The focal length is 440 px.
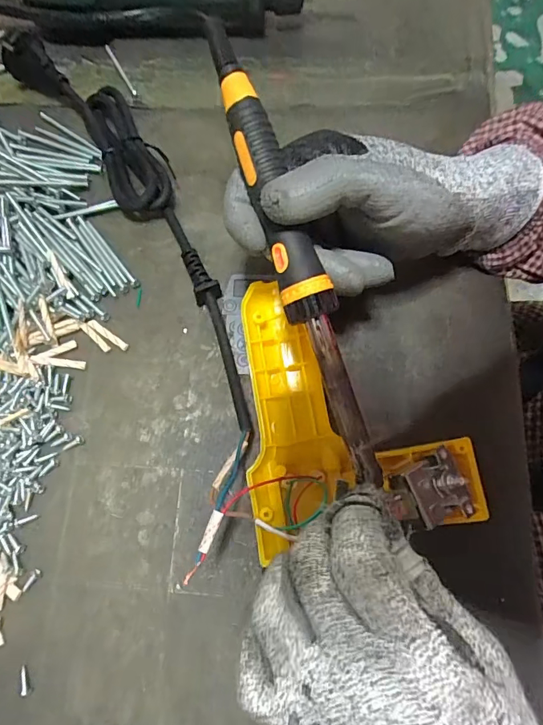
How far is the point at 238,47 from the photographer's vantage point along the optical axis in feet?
1.17

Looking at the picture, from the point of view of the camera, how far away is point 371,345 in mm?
281

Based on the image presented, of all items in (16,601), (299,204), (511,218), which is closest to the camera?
(299,204)

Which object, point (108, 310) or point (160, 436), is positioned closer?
point (160, 436)

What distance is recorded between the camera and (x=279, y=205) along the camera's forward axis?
19.0 centimetres

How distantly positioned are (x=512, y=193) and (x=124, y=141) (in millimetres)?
247

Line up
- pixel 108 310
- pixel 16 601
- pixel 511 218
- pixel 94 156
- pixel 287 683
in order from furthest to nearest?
pixel 94 156
pixel 108 310
pixel 511 218
pixel 16 601
pixel 287 683

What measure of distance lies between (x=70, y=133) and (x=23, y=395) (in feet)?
0.66

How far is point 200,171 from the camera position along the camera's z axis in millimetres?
322

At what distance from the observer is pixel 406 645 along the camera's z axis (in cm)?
13.2

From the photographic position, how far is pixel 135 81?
1.140ft

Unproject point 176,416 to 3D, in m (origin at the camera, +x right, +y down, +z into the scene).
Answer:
(-0.060, 0.034, 0.265)

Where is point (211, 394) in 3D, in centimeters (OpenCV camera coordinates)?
(-3.8, 2.1, 26.9)

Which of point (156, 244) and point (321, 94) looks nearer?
point (156, 244)

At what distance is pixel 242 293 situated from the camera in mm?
293

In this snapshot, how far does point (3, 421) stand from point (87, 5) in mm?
331

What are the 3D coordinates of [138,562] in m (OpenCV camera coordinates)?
(-0.077, 0.116, 0.238)

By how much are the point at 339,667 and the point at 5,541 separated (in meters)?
0.20

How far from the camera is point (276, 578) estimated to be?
0.16m

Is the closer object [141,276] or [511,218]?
[511,218]

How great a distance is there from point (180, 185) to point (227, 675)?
0.31 meters

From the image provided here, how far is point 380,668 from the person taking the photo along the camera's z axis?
5.31 inches

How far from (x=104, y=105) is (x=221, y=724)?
0.40 meters
